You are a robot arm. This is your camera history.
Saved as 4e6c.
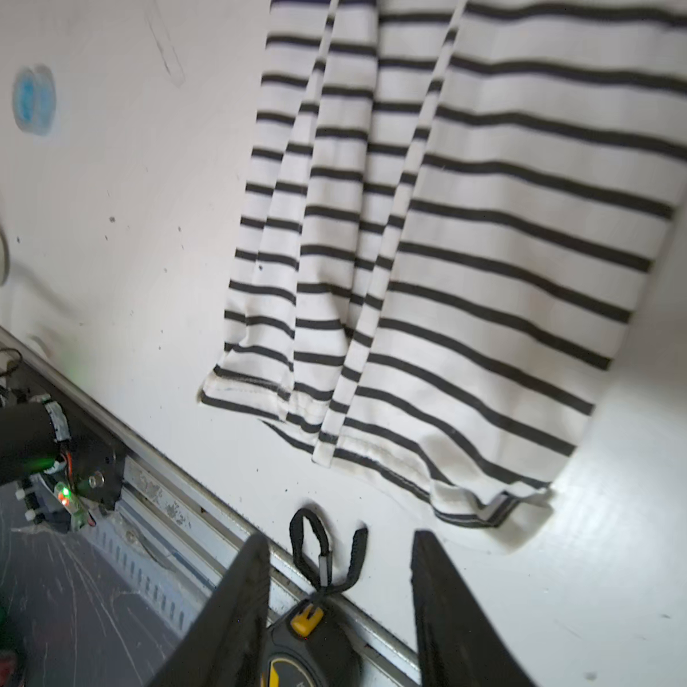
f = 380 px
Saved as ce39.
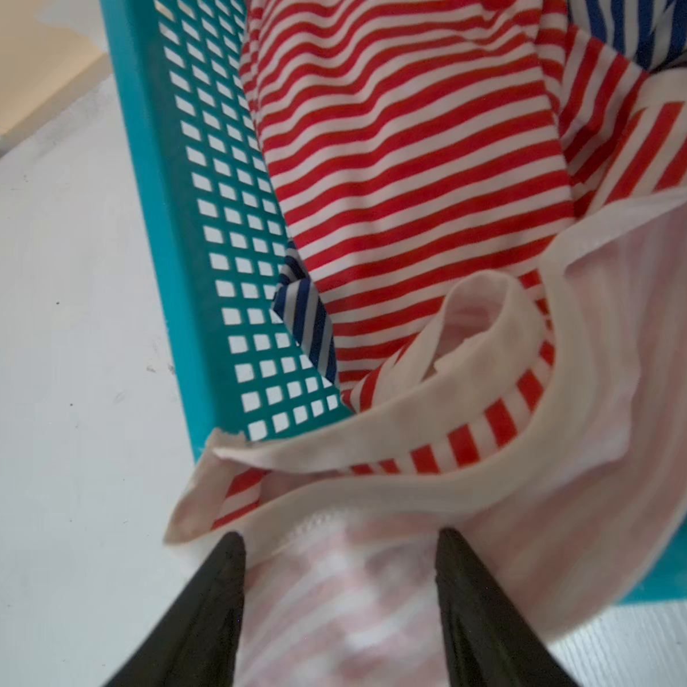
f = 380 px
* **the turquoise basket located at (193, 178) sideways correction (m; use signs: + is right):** -0.054
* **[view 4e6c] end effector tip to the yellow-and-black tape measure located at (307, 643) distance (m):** 0.032
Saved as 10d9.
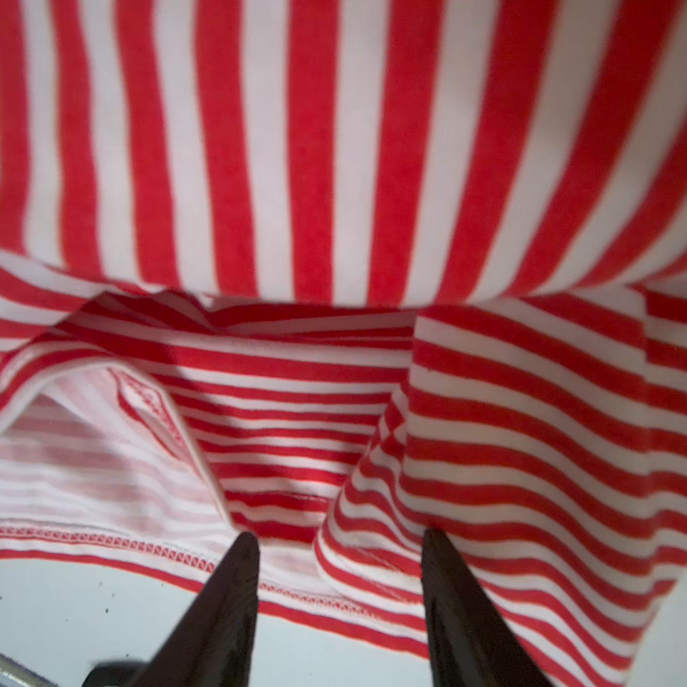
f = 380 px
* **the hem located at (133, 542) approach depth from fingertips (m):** 0.033
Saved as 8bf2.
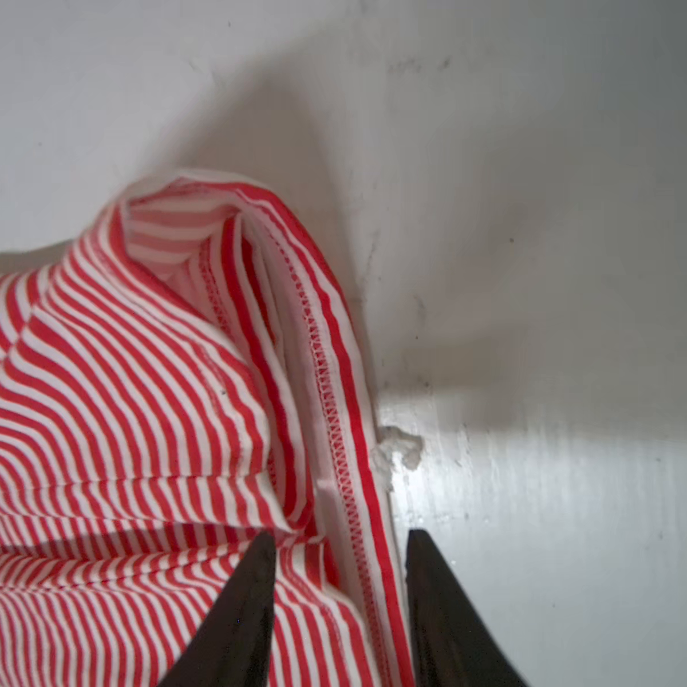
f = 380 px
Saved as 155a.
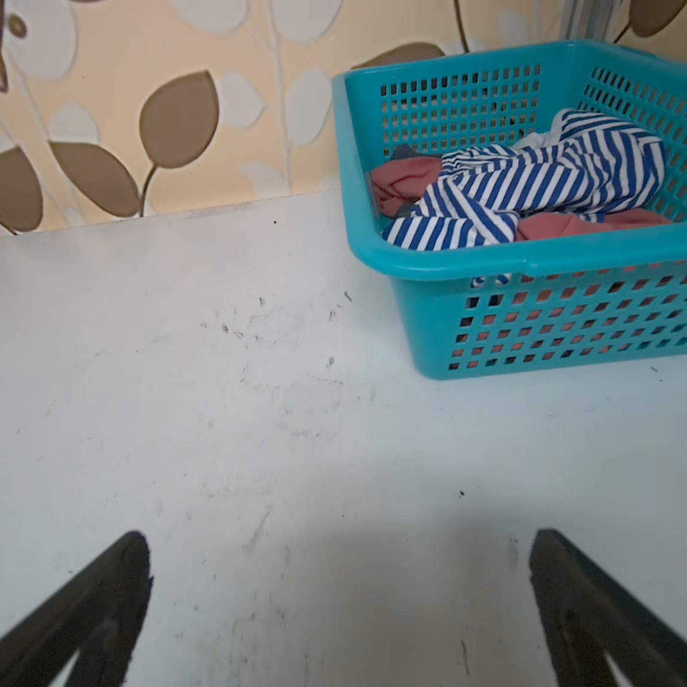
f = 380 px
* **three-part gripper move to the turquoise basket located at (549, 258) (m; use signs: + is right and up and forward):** +0.079, +0.048, +0.074
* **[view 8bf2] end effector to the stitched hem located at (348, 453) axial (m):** 0.036
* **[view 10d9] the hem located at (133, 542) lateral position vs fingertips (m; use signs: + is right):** -0.074
